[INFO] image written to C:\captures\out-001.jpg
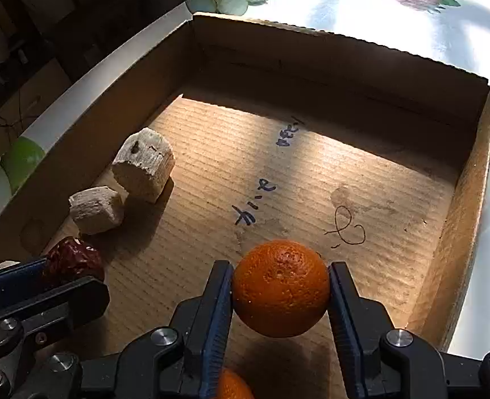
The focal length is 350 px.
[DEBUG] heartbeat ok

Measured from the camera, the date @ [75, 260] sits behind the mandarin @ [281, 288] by 3 cm.
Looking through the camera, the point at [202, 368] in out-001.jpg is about 8 cm away.
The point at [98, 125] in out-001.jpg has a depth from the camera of 20 cm.
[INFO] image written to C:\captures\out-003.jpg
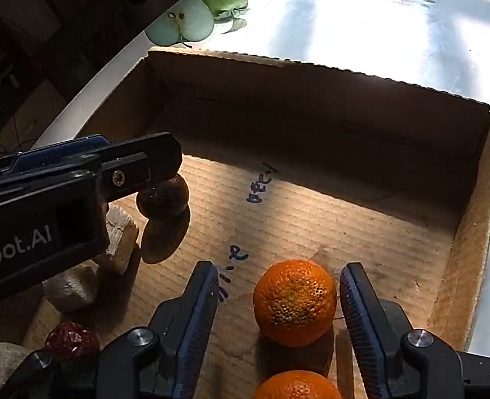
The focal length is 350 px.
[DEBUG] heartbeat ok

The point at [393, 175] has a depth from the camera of 15 cm.
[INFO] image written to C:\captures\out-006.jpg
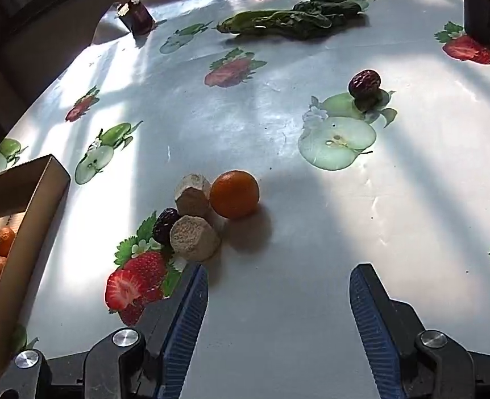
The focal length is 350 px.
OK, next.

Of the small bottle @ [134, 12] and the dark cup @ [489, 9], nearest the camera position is the dark cup.
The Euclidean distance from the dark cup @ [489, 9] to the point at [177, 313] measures 36 cm.
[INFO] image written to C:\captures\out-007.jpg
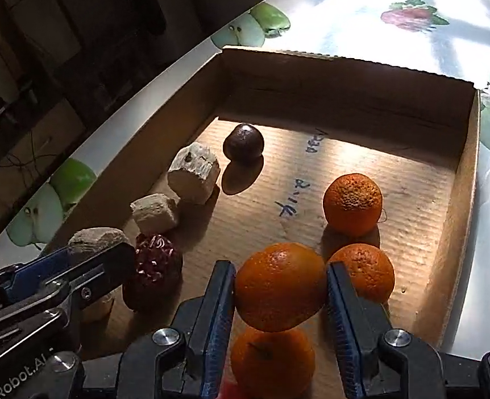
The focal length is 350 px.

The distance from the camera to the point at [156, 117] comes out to 24 cm.
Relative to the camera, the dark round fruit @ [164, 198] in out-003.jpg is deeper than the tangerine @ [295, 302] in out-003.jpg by 5 cm.
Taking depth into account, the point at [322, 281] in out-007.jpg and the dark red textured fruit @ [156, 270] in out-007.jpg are 10 cm apart.
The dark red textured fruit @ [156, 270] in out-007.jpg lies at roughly 17 cm from the camera.
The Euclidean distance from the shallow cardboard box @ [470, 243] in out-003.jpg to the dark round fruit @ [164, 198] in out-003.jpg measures 13 cm.
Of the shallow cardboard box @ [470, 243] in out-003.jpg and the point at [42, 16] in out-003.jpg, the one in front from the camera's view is the shallow cardboard box @ [470, 243] in out-003.jpg.
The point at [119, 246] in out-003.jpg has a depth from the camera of 16 cm.
